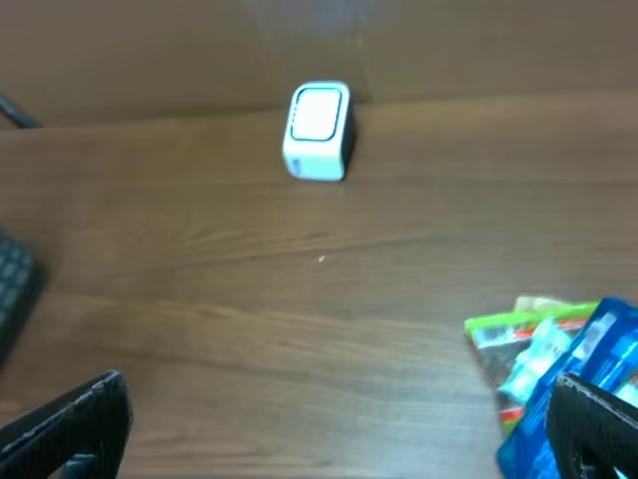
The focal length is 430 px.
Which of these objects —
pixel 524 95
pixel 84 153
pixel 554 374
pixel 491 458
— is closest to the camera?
pixel 554 374

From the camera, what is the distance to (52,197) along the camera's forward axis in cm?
83.7

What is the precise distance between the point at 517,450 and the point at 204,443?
1.131 ft

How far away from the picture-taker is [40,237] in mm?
785

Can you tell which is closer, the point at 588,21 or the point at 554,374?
the point at 554,374

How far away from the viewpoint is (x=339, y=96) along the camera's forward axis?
0.621 m

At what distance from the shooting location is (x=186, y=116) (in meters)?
0.847

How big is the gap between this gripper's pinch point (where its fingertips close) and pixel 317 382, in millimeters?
436

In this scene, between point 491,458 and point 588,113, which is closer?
point 491,458

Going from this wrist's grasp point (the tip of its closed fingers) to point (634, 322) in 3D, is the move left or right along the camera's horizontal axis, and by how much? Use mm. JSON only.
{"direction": "right", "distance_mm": 264}

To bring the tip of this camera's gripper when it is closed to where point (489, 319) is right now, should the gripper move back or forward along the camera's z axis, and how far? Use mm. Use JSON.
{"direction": "forward", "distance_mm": 362}

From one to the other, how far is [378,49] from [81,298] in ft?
1.946

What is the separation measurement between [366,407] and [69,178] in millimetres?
721

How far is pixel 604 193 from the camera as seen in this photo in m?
0.524

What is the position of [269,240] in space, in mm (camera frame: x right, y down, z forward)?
(-72, 1, 637)

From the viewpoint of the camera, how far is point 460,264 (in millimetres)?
532

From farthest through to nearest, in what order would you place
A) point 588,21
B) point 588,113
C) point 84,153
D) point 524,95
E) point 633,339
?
point 84,153 > point 524,95 > point 588,113 > point 588,21 > point 633,339

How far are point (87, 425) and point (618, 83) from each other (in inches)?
29.23

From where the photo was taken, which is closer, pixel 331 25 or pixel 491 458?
pixel 491 458

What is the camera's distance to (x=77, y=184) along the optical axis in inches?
32.83

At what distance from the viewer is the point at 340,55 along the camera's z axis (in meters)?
0.659

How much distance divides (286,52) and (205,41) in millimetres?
135

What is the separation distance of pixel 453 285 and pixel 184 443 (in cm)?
37.5

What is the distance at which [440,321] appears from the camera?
1.653ft

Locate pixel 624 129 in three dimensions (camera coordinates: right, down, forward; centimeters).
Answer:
(41.3, -14.8, 56.0)

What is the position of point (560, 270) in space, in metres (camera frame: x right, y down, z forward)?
(0.284, 0.037, 0.493)

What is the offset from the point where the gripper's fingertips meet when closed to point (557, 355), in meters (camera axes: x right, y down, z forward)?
(0.217, 0.073, 0.292)
